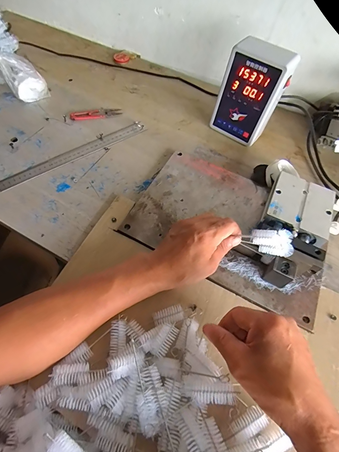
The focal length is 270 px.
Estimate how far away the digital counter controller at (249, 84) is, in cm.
53.7
